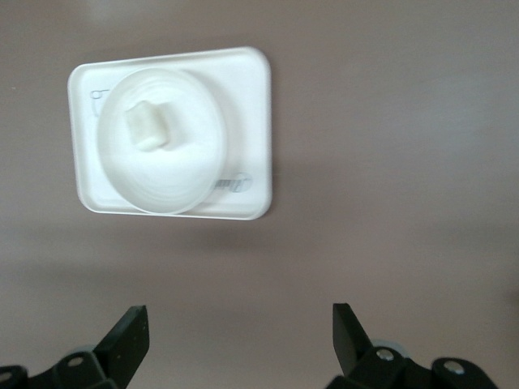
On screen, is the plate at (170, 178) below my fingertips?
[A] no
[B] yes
A
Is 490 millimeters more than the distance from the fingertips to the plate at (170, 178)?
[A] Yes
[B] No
A
